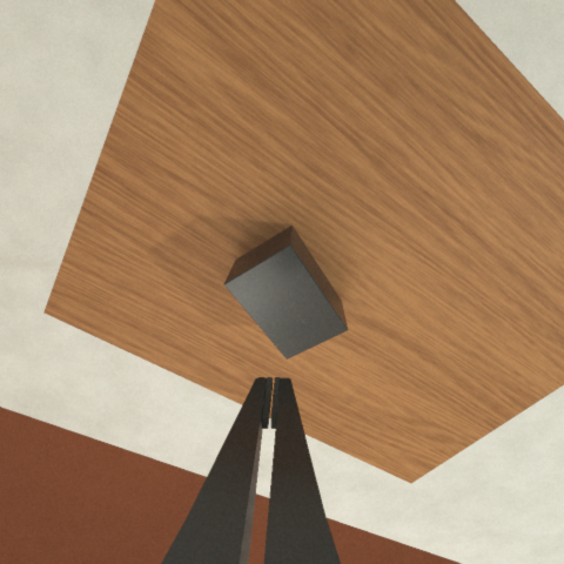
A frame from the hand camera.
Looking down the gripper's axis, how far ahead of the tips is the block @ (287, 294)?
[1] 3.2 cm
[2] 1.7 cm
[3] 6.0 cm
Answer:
3
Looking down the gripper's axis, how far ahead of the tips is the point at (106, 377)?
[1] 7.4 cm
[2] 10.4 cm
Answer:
2
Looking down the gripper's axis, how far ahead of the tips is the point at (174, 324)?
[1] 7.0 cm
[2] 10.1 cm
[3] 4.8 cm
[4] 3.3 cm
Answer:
2
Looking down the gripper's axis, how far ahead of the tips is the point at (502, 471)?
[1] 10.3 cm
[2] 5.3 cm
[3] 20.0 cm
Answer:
1
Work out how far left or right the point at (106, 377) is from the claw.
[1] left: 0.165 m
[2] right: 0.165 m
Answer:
1
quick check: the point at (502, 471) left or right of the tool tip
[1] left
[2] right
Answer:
2
